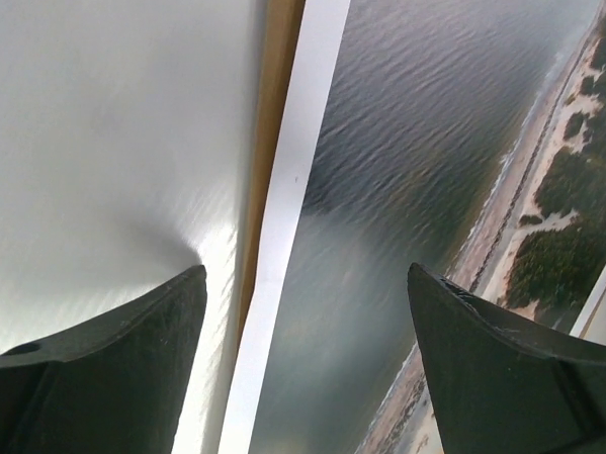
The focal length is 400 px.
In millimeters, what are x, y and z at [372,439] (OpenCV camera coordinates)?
(42, 128, 236)

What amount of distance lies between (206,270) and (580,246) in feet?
0.784

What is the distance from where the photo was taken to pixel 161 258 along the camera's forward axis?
5.30 inches

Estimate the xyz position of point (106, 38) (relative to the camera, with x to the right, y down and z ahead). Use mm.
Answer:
(-52, -50, 104)

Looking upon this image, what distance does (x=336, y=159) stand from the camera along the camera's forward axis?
0.147m

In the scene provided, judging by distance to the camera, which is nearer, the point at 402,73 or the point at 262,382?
the point at 402,73

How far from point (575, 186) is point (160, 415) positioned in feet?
0.778

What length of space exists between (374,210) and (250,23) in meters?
0.085

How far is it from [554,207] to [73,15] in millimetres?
238

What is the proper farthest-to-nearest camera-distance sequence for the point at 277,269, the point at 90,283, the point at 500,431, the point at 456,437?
1. the point at 277,269
2. the point at 90,283
3. the point at 456,437
4. the point at 500,431

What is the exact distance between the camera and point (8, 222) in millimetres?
112

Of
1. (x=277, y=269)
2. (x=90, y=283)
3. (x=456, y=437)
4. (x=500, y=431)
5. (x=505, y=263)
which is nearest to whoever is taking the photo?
(x=500, y=431)

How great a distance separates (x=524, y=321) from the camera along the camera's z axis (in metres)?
0.091

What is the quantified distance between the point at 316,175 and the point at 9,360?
106 millimetres

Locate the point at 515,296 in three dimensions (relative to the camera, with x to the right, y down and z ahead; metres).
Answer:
(0.131, 0.043, 0.240)

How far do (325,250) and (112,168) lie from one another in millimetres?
84

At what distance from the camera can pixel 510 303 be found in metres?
0.241

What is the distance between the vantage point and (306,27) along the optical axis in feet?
0.407

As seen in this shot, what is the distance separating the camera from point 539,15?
0.530ft

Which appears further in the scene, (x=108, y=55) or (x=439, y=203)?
(x=439, y=203)

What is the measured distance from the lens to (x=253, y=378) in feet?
0.570

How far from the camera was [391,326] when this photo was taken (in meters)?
0.200

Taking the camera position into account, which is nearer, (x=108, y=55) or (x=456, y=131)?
(x=108, y=55)
